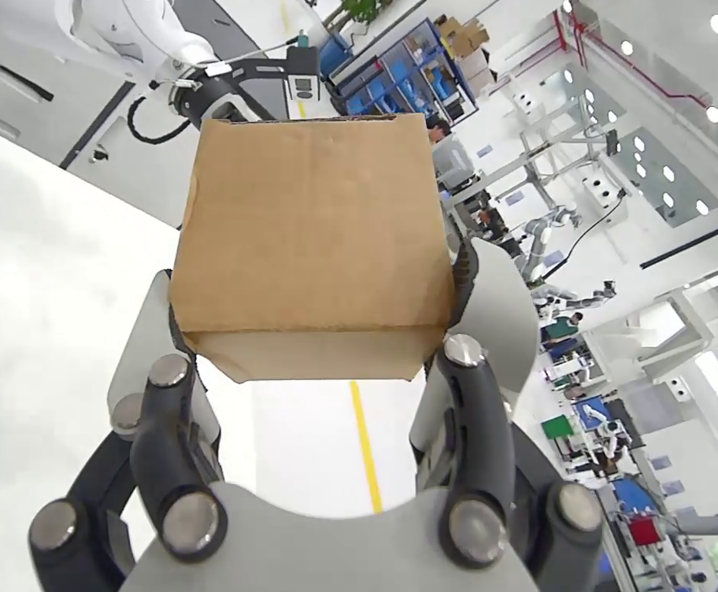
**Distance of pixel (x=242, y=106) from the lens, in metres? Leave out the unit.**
0.362

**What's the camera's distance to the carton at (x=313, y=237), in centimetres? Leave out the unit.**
10.7

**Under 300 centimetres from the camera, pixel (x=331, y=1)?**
No.

